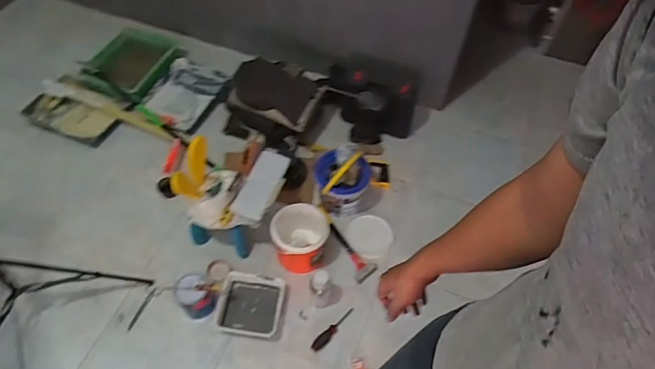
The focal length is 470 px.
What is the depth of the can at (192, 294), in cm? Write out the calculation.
Edge pixels: (181, 276), (208, 315)
Actual size ≈ 15.6 cm
Size in pixels = √((208 - 181)² + (315 - 276)²) = 47 px
Depth = focal length · actual size / size in pixels = 470 · 15.6 / 47 = 156.0 cm
